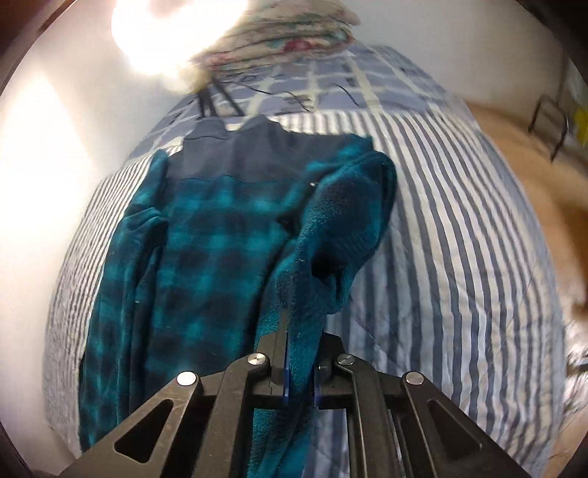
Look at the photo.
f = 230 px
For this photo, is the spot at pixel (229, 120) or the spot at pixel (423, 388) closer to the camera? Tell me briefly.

The spot at pixel (423, 388), I think.

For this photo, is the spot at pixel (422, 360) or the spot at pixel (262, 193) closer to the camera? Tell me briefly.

The spot at pixel (422, 360), I think.

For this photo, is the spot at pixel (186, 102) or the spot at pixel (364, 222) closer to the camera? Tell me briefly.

The spot at pixel (364, 222), I think.

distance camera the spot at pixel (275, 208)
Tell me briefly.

Roughly 0.271 meters from the viewpoint.

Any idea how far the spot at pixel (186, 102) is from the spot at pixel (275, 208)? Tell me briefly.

Straight line: 0.800 meters.

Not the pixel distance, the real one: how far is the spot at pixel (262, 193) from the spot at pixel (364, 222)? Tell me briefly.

Straight line: 0.198 meters.

